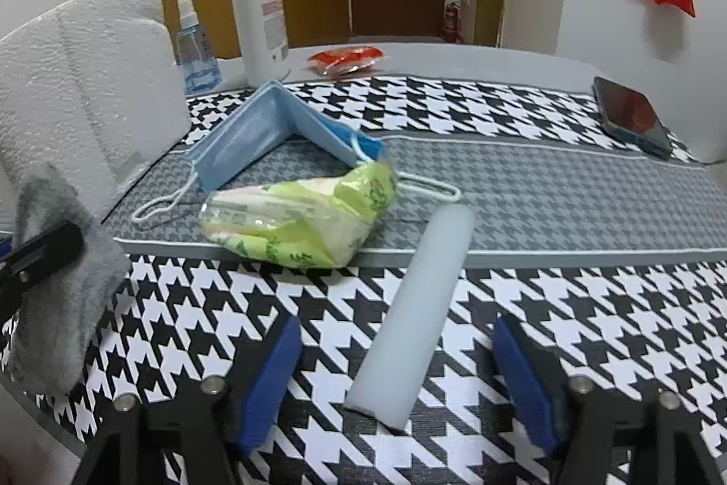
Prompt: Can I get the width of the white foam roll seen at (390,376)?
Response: 2.2 cm

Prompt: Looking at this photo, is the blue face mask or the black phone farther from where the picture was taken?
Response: The black phone

